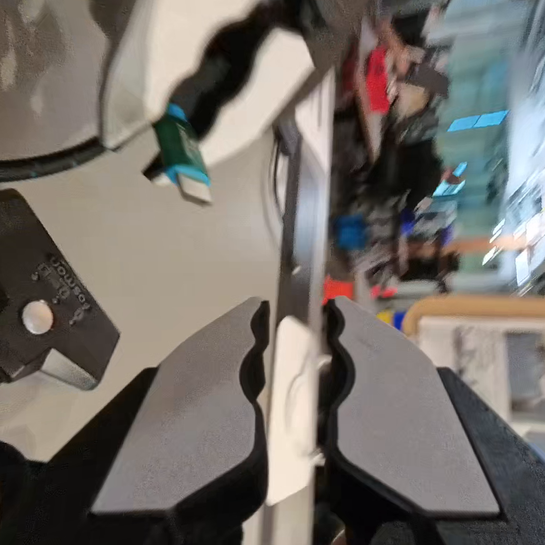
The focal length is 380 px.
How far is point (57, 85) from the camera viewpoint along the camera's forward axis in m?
0.23

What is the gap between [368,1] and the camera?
0.19 meters

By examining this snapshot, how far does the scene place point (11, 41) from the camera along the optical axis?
20.5 centimetres

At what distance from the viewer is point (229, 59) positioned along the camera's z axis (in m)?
0.19

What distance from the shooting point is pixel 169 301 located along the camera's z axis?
0.29m

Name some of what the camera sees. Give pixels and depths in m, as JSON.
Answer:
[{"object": "adapter", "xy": [10, 291], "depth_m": 0.165}, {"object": "green plug", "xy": [182, 148], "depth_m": 0.152}]

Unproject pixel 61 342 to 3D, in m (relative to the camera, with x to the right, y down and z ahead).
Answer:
(-0.096, 0.035, 0.181)

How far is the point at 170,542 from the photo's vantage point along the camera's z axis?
5.9 centimetres

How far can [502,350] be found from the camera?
477 mm

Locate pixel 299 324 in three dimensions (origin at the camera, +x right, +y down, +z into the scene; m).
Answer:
(0.041, 0.081, 0.532)

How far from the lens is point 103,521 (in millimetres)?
59
